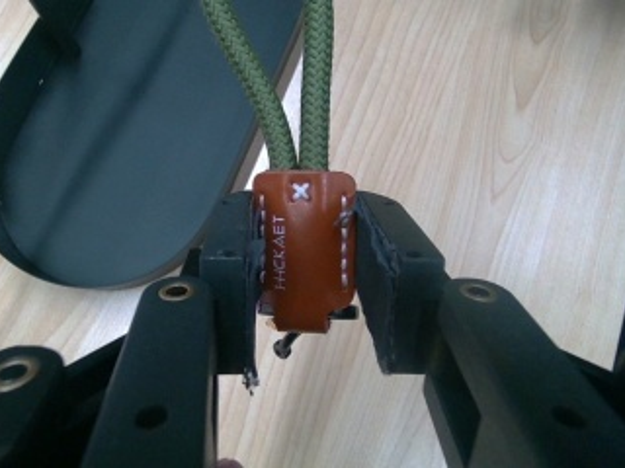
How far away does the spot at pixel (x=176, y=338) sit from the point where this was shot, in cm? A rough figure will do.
about 6 cm

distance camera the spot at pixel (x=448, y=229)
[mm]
about 290 mm

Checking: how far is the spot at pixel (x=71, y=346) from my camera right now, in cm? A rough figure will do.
about 25 cm

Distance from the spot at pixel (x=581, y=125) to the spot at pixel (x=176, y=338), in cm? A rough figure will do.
about 34 cm

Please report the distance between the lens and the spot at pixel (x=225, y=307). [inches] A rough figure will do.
about 3 in

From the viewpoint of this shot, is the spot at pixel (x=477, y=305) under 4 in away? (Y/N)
Y

